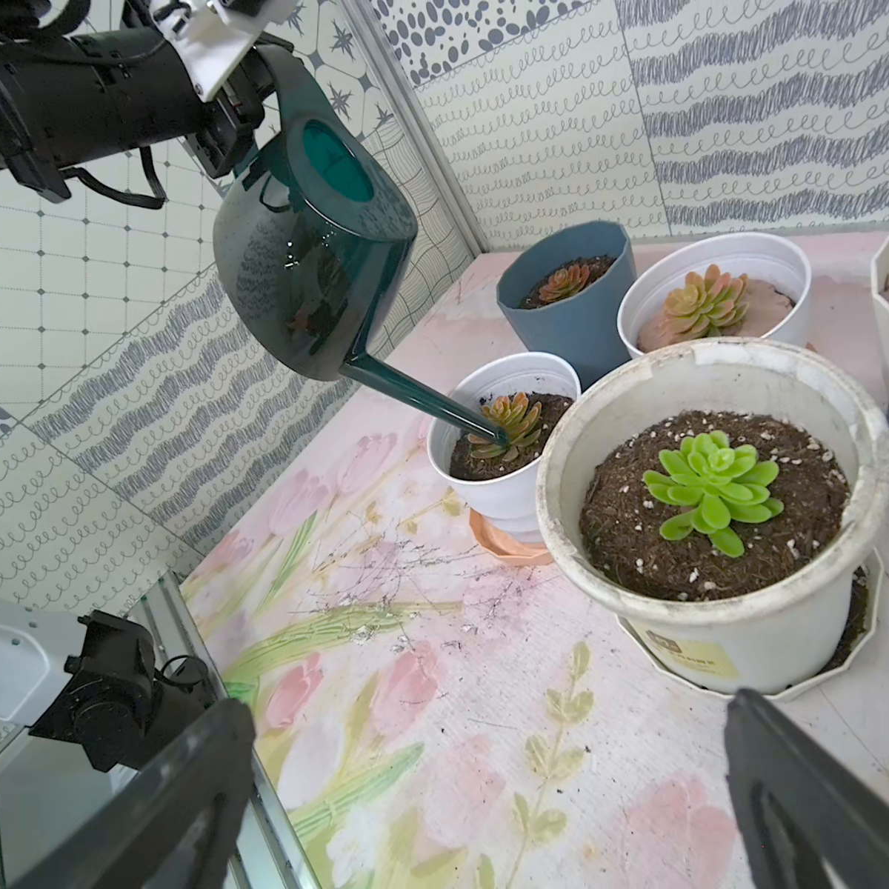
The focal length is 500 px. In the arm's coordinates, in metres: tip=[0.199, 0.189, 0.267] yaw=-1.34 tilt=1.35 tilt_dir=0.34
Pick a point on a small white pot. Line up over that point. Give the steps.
Small white pot: at (501, 500)
Spot straight below the gripper: below the image
Error right in the image ~ -0.063 m
Error up in the image ~ 0.207 m
Image right, in the arm's axes = (cos(yaw), sin(yaw)) = (cos(-1.34), sin(-1.34)) = (0.229, -0.973)
Image up, in the arm's axes = (-sin(yaw), cos(yaw)) = (0.973, 0.229)
Move = error right * image right + error up * image up = -0.063 * (0.229, -0.973) + 0.207 * (0.973, 0.229) = (0.187, 0.109) m
New position = tip + move = (0.199, 0.189) + (0.187, 0.109) = (0.386, 0.298) m
Length of the move = sqrt(0.187**2 + 0.109**2) = 0.216 m
Already lined up (within 0.02 m)? 0.216 >= 0.02, so no
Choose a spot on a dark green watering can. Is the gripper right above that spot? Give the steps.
Dark green watering can: at (317, 253)
Spot straight below the gripper: below the image
Error right in the image ~ -0.119 m
Error up in the image ~ 0.290 m
Image right, in the arm's axes = (cos(yaw), sin(yaw)) = (cos(-1.34), sin(-1.34)) = (0.229, -0.973)
Image up, in the arm's axes = (-sin(yaw), cos(yaw)) = (0.973, 0.229)
Move = error right * image right + error up * image up = -0.119 * (0.229, -0.973) + 0.290 * (0.973, 0.229) = (0.255, 0.182) m
New position = tip + move = (0.199, 0.189) + (0.255, 0.182) = (0.454, 0.371) m
Length of the move = sqrt(0.255**2 + 0.182**2) = 0.313 m
Lined up (within 0.02 m)? 0.313 >= 0.02, so no
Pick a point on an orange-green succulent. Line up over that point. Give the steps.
Orange-green succulent: at (512, 420)
Spot straight below the gripper: below the image
Error right in the image ~ -0.045 m
Error up in the image ~ 0.265 m
Image right, in the arm's axes = (cos(yaw), sin(yaw)) = (cos(-1.34), sin(-1.34)) = (0.229, -0.973)
Image up, in the arm's axes = (-sin(yaw), cos(yaw)) = (0.973, 0.229)
Move = error right * image right + error up * image up = -0.045 * (0.229, -0.973) + 0.265 * (0.973, 0.229) = (0.248, 0.104) m
New position = tip + move = (0.199, 0.189) + (0.248, 0.104) = (0.447, 0.293) m
Length of the move = sqrt(0.248**2 + 0.104**2) = 0.269 m
Already lined up (within 0.02 m)? 0.269 >= 0.02, so no
